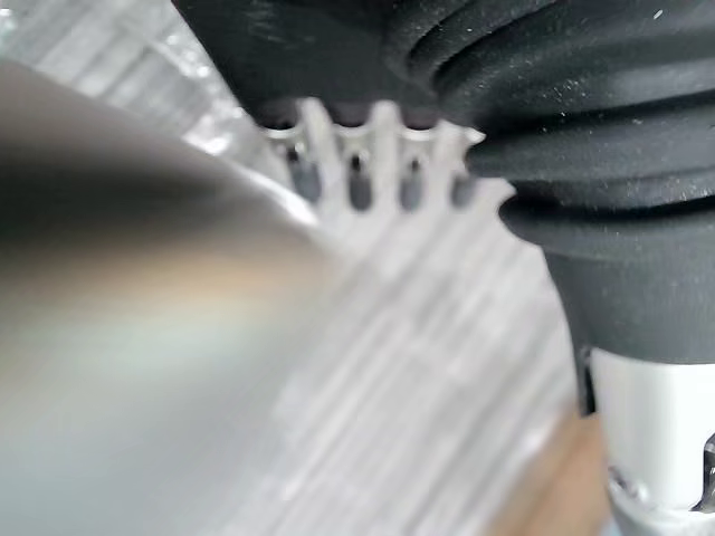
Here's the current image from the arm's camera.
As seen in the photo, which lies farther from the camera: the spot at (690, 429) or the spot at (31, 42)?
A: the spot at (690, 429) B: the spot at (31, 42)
B: the spot at (31, 42)
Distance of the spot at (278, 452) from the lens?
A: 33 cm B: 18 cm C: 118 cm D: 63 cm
D: 63 cm
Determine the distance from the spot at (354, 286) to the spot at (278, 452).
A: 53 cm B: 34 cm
B: 34 cm
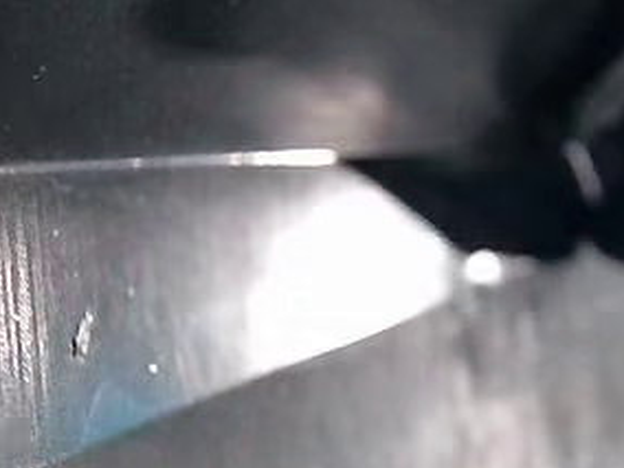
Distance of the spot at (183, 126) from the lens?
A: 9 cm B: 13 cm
B: 13 cm
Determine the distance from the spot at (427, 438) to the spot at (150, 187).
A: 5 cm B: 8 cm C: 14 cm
B: 8 cm
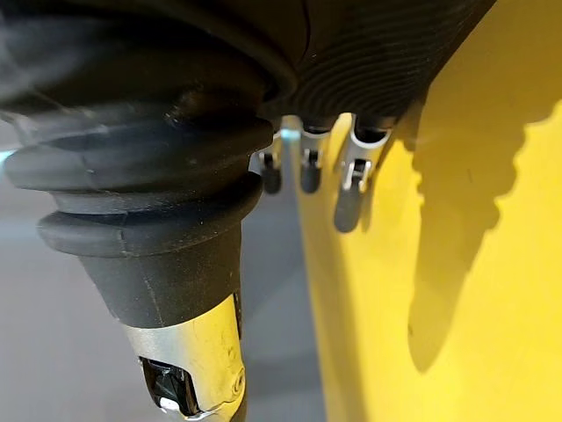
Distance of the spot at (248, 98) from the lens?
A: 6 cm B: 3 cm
A: 6 cm
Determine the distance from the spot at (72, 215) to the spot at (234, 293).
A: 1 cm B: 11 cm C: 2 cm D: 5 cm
D: 5 cm
